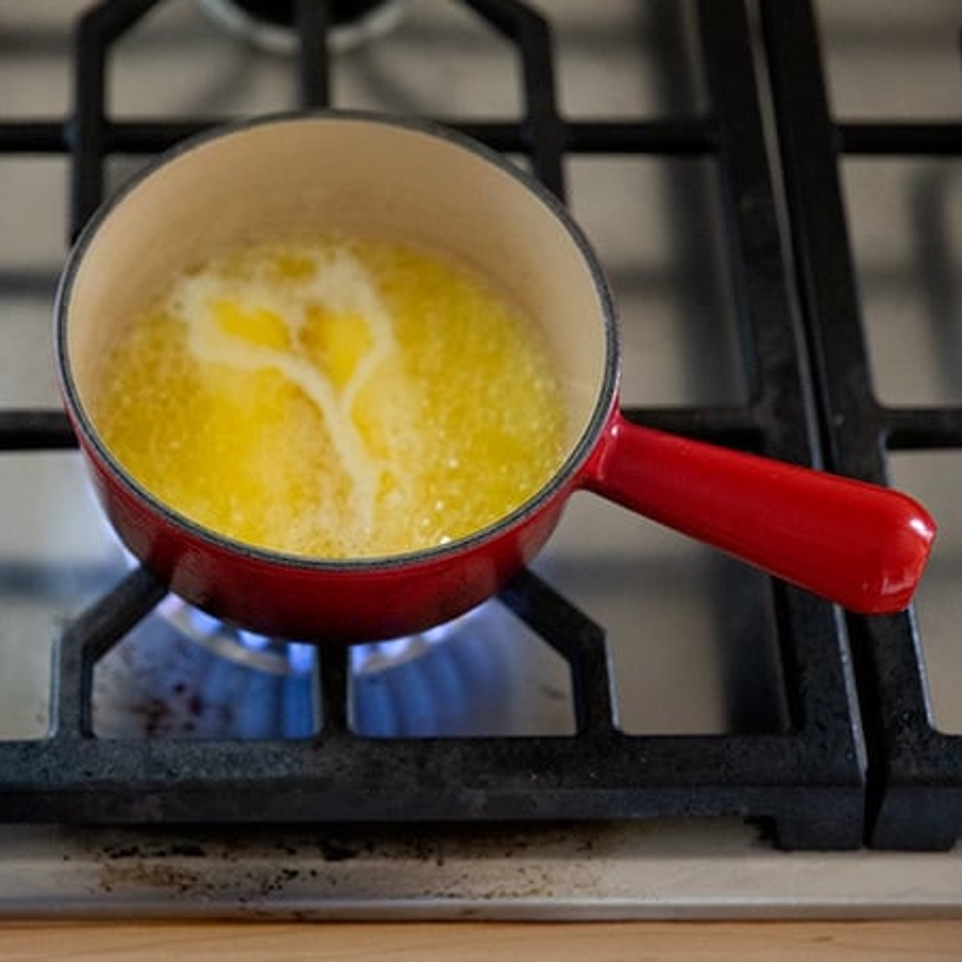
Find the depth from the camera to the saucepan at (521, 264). 34.2 inches.
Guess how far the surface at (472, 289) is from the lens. 35.3 inches.
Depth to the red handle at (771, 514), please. 30.8 inches.
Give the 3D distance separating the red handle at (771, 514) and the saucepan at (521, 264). 5.3 inches.
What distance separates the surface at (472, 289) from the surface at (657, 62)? 7.0 inches.
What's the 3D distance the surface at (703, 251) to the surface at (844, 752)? 8.6 inches.
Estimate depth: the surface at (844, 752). 33.1 inches.
